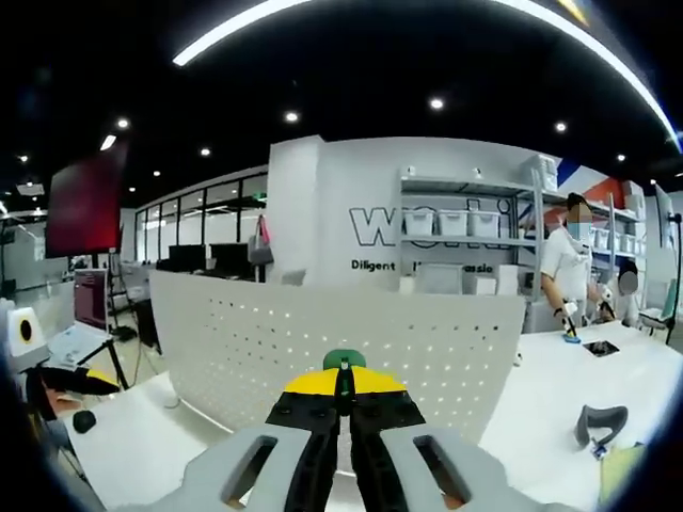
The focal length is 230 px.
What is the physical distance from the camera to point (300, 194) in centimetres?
259.9

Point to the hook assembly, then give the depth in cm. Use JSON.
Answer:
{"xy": [344, 360], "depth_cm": 12.7}

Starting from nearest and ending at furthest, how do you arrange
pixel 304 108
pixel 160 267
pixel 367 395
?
pixel 367 395 < pixel 160 267 < pixel 304 108

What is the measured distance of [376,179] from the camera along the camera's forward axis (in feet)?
8.53

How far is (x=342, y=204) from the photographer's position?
2.73 m

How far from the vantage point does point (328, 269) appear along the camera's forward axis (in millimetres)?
2833

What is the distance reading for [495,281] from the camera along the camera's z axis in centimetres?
181.9

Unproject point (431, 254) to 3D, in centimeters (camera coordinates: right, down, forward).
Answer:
(99.5, -10.7, 245.7)

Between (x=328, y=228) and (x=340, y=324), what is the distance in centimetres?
260.2

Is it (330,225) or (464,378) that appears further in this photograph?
(330,225)

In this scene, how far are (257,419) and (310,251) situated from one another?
7.676 ft

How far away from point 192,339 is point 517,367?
3.222 ft

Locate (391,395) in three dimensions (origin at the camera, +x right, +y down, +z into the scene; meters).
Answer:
(0.018, 0.052, 0.077)

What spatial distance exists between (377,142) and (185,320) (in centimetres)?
285.2

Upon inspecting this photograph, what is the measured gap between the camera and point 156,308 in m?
0.40

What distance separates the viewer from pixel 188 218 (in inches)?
161.48

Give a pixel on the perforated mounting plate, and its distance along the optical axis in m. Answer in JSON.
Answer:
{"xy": [319, 331], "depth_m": 0.271}

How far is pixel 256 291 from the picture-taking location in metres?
0.29

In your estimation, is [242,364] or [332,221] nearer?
[242,364]
